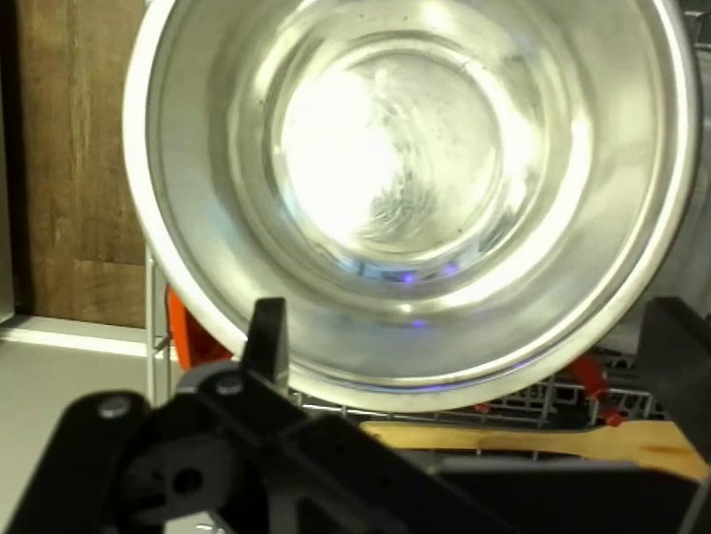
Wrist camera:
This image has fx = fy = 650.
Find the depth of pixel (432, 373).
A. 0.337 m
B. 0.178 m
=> A
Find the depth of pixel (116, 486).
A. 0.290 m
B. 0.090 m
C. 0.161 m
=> B
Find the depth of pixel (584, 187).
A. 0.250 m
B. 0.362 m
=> B
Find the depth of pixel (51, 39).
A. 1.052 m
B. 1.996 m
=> A
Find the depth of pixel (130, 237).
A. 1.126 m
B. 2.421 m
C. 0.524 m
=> A
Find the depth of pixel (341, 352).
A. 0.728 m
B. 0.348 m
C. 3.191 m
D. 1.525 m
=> B
